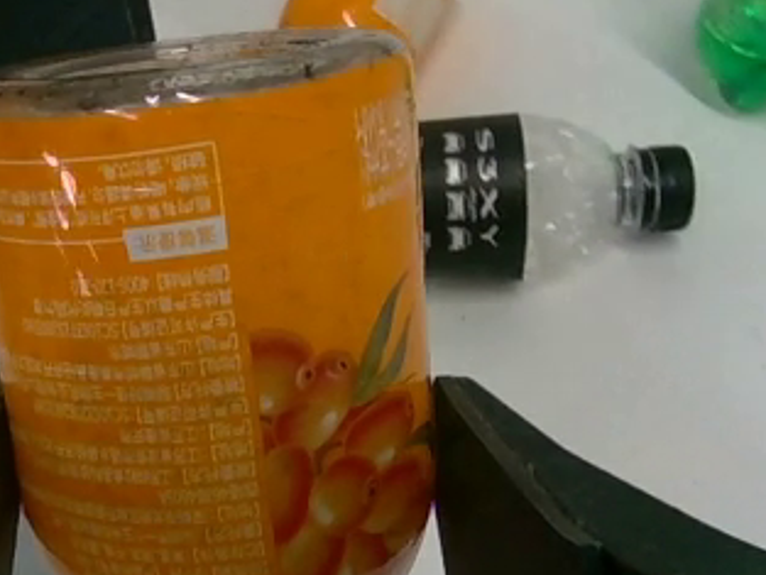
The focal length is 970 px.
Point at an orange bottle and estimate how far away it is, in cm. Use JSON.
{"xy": [194, 214], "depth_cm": 10.7}
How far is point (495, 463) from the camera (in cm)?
10.6
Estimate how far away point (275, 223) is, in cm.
10.9
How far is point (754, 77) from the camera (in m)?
0.370
